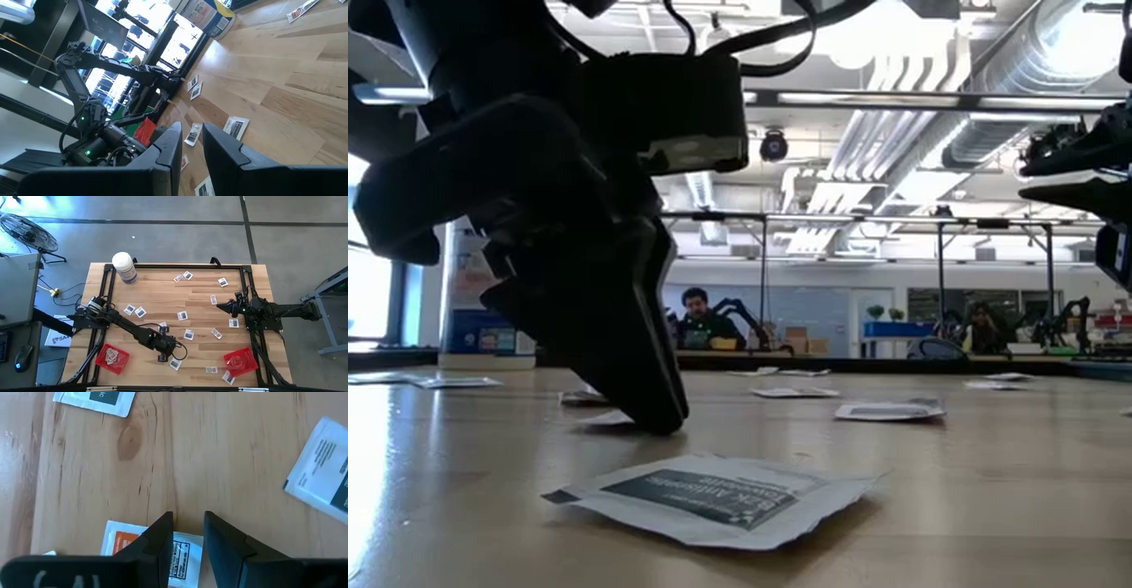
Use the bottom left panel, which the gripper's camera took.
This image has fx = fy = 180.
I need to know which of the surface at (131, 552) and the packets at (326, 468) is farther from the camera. packets at (326, 468)
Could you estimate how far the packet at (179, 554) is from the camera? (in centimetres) 10.7
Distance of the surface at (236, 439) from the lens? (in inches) 4.6
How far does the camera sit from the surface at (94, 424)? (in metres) 0.126
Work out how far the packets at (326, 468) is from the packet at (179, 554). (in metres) 0.106
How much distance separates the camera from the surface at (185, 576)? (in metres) 0.106
